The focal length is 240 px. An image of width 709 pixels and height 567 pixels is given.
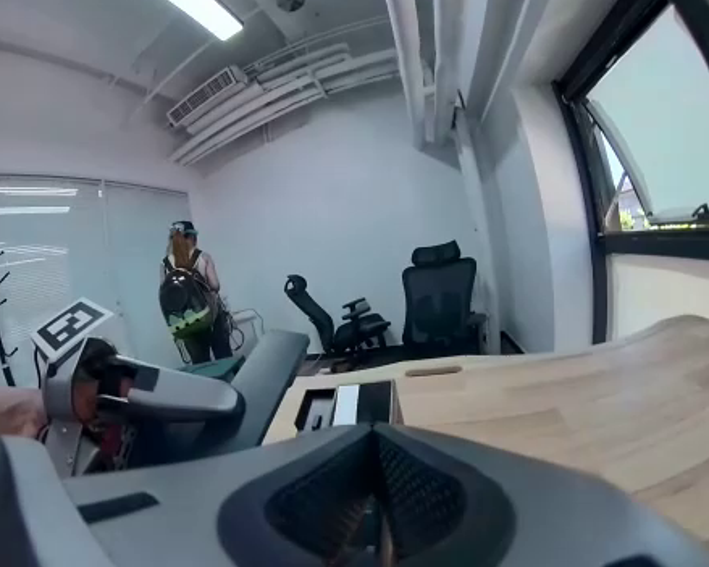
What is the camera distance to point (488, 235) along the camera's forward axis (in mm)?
1585

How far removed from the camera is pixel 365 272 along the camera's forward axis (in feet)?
7.658

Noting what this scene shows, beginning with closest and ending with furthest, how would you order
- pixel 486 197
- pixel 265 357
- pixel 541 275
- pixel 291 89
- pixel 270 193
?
pixel 265 357, pixel 541 275, pixel 486 197, pixel 291 89, pixel 270 193

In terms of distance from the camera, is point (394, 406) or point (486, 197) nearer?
point (394, 406)

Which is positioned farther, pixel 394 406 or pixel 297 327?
pixel 297 327

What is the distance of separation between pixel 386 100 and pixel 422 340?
223.1cm

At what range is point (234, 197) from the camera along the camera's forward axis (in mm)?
2675

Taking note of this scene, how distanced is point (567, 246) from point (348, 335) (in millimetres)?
1612

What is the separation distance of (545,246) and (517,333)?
87.1cm

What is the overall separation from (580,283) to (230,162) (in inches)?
136.04

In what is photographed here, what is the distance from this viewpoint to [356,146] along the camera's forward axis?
2225 mm

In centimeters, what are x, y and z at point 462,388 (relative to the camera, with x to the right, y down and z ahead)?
(17.9, 17.3, 35.9)

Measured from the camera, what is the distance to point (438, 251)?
156.9 cm

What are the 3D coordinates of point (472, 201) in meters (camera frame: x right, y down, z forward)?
(0.859, -0.621, 1.650)

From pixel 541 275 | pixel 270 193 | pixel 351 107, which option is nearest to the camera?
pixel 541 275

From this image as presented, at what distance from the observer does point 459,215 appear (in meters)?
2.033

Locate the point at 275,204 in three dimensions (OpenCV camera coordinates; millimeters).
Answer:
(-849, -853, 2533)

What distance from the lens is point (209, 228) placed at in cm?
282.5

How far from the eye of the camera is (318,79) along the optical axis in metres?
1.855

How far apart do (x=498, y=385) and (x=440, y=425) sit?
13.2 centimetres

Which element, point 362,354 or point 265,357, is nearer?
point 265,357

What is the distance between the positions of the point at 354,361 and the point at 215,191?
2593 mm

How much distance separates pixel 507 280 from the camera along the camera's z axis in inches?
68.06
